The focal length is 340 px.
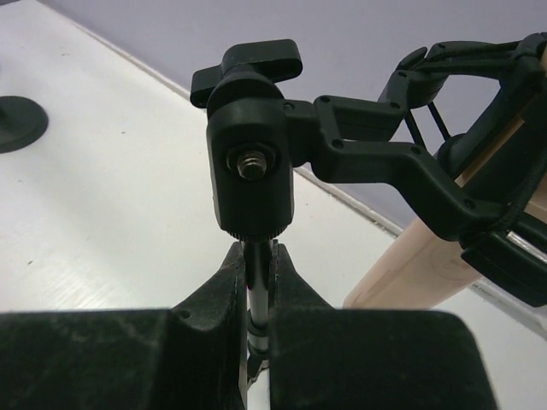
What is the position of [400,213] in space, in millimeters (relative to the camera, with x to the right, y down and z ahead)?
(175, 9, 471)

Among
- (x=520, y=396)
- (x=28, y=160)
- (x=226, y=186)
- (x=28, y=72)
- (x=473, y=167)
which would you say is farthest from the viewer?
(x=28, y=72)

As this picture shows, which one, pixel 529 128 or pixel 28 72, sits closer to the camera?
pixel 529 128

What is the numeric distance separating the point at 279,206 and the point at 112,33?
0.694 m

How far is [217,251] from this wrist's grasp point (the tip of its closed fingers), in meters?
0.281

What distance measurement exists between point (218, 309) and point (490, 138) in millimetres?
140

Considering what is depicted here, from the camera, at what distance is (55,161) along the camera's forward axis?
1.526 feet

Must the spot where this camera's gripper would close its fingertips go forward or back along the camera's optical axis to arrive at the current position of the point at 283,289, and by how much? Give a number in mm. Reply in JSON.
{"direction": "back", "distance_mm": 57}

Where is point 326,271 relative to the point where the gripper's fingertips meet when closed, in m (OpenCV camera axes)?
(0.069, 0.061, 0.275)

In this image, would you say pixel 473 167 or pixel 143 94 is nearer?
pixel 473 167

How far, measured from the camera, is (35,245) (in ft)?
1.285

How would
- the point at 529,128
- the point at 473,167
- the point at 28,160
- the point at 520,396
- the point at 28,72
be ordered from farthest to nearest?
the point at 28,72
the point at 28,160
the point at 520,396
the point at 473,167
the point at 529,128

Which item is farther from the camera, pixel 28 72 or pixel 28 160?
pixel 28 72

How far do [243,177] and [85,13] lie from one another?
2.466ft

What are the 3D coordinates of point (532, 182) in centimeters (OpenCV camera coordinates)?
(9.9, -0.9, 12.8)

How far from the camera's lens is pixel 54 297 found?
361 millimetres

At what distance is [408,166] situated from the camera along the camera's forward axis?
13.0 cm

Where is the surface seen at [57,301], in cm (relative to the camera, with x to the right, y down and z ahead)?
(-23.6, 10.2, 36.0)

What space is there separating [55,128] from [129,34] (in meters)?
0.229

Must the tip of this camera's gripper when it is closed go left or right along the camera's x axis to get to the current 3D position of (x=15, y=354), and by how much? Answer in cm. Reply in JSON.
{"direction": "left", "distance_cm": 1.9}

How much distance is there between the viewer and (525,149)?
5.18 inches

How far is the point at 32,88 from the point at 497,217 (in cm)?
66.9

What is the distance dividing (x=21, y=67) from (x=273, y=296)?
70.1 cm

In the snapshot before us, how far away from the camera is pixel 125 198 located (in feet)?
1.464

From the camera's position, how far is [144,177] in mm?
470

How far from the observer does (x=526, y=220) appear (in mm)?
128

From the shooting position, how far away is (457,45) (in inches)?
6.30
